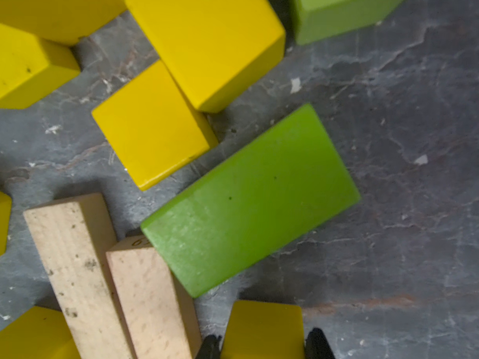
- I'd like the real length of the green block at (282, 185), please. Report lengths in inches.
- I'd put the green block at (282, 185) at 2.4 in.
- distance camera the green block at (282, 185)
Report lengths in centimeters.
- The depth is 7.8 cm.
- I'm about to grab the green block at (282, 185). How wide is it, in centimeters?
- About 3.0 cm, judging by the image.
